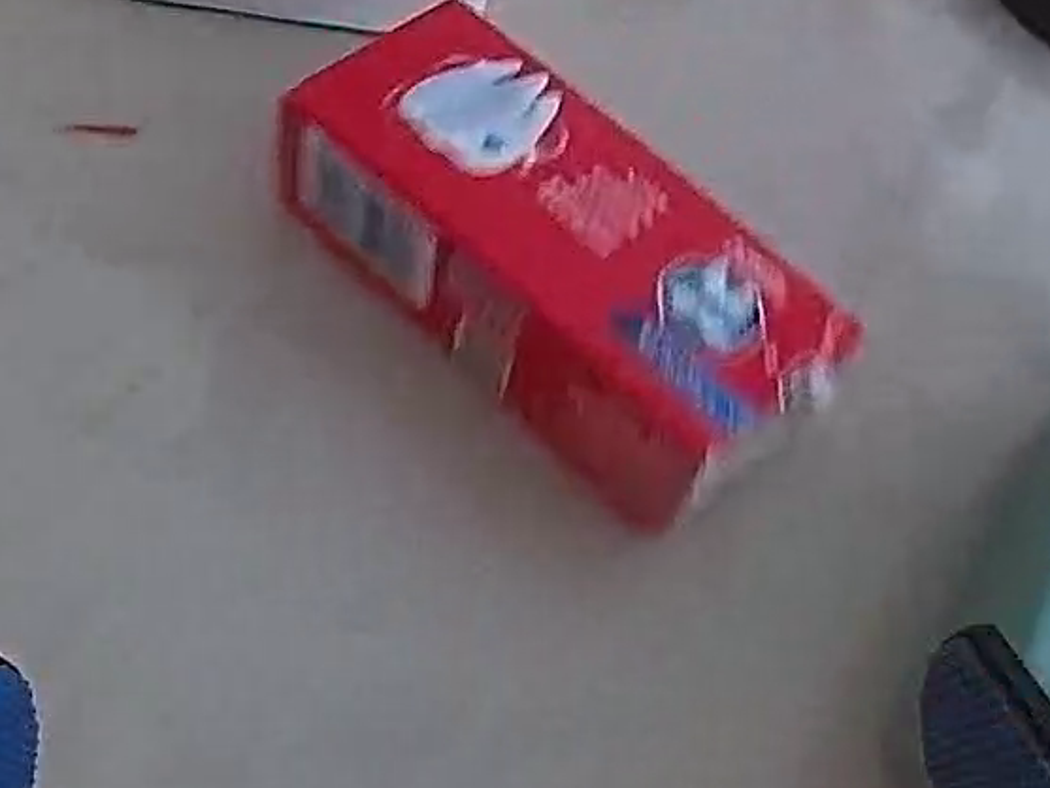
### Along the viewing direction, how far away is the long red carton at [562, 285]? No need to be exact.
194mm

